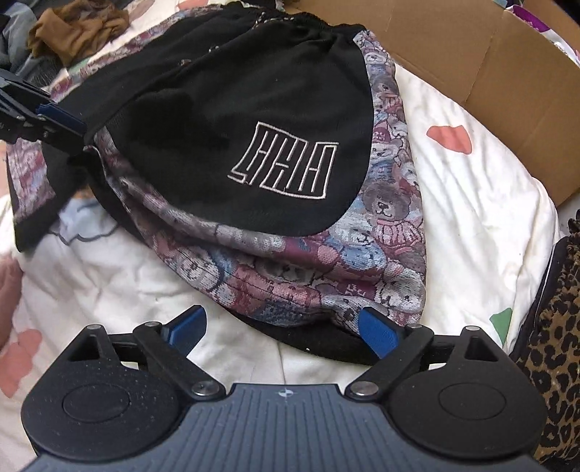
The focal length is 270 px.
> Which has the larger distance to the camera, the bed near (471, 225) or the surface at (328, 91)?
the surface at (328, 91)
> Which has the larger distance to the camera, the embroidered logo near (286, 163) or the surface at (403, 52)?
the surface at (403, 52)
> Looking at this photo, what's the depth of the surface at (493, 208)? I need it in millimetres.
I'd say 238 millimetres.
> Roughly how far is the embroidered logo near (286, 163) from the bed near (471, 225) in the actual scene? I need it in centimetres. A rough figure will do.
The distance is about 19 centimetres.
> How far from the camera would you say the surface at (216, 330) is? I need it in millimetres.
Estimated at 165 millimetres.
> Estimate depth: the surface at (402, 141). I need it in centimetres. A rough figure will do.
Somewhere near 23 centimetres.
